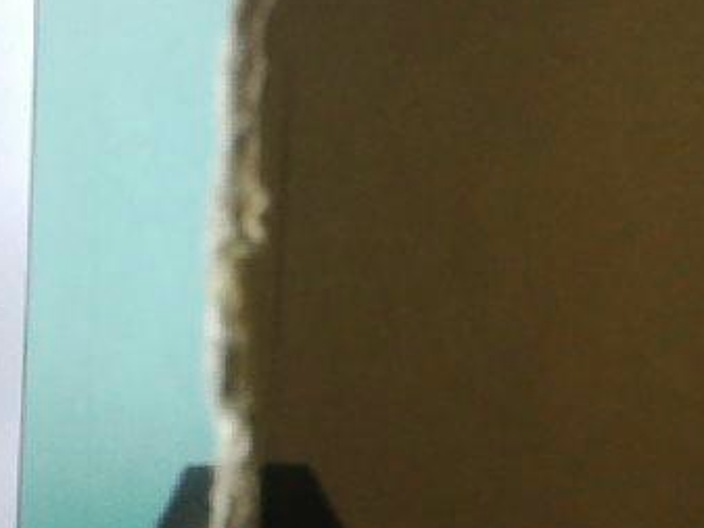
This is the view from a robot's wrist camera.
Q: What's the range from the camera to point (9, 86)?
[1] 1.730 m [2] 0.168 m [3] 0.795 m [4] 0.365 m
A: [1]
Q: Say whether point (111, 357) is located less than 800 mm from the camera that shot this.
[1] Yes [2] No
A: [1]
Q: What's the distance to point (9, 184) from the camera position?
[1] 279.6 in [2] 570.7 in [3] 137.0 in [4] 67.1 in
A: [4]
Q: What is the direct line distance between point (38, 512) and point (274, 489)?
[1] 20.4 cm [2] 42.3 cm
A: [2]
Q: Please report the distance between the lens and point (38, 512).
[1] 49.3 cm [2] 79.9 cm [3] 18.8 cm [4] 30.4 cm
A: [1]
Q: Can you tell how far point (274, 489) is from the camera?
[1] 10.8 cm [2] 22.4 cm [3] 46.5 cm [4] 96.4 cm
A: [1]
